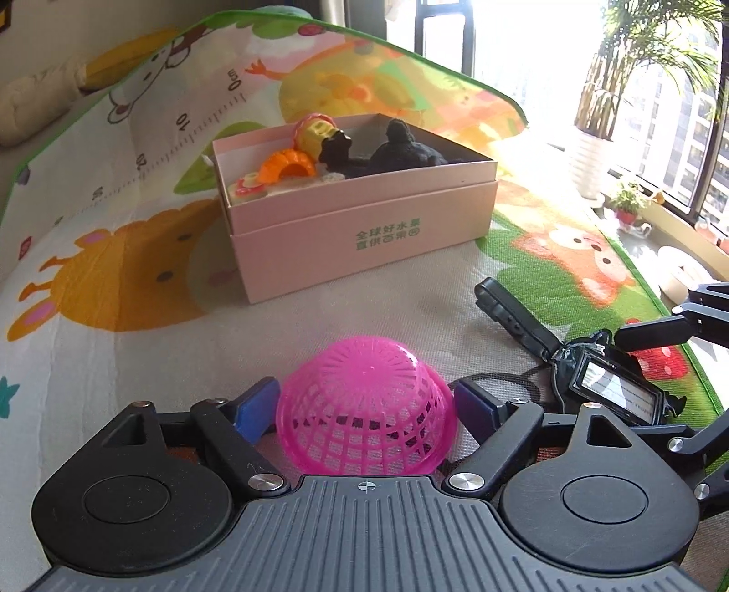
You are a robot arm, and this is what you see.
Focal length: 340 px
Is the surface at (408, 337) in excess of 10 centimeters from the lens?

yes

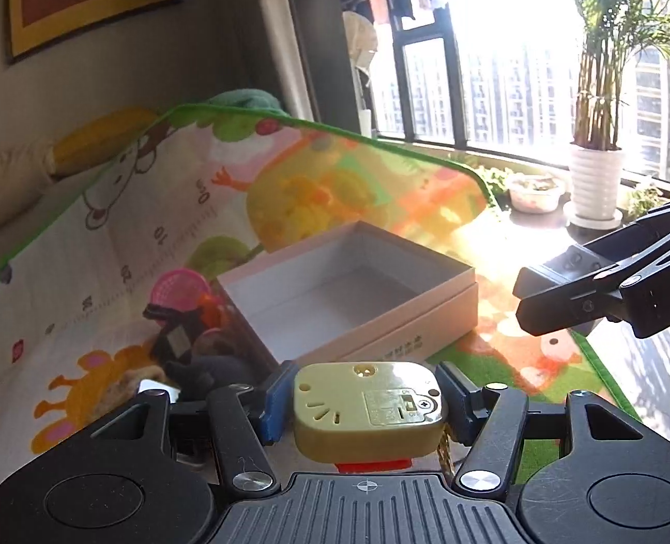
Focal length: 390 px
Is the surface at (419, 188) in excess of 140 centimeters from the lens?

no

